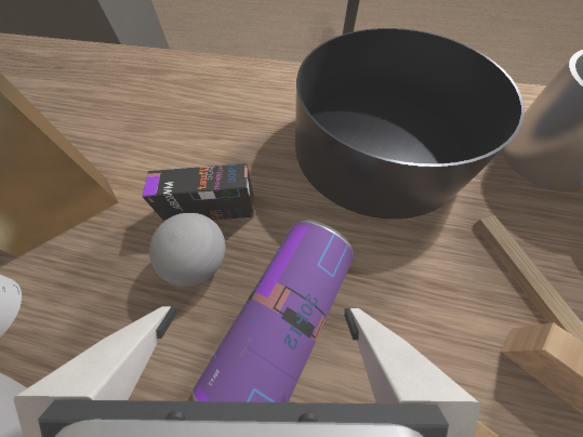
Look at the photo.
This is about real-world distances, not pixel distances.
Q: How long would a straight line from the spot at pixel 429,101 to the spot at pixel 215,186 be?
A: 27.2 cm
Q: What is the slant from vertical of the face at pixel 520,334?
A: 0°
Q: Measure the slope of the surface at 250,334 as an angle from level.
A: 21°
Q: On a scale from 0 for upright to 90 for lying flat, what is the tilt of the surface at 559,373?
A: 0°
